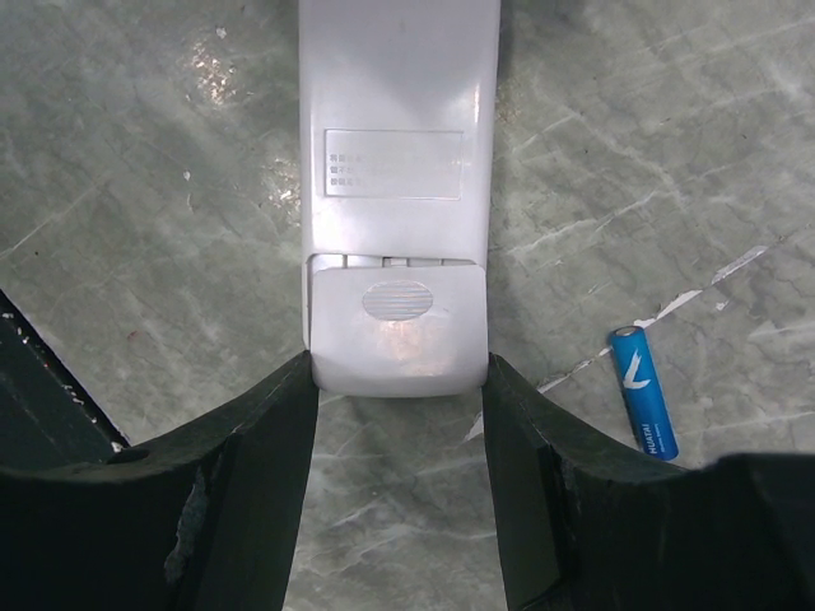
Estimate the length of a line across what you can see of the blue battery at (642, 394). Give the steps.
Physical size: about 1.1 cm
Edges: (625, 399), (661, 389)
Apparent size = sqrt((661 - 625)^2 + (399 - 389)^2) = 37 px
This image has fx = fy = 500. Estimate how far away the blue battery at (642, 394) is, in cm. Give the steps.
Distance = focal length * physical size / apparent size = 500 * 1.1 / 37 = 14.9 cm
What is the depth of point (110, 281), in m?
0.17
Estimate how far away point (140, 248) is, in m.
0.17
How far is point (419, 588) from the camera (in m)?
0.18
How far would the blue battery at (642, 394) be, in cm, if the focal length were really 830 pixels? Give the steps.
Distance = focal length * physical size / apparent size = 830 * 1.1 / 37 = 24.7 cm
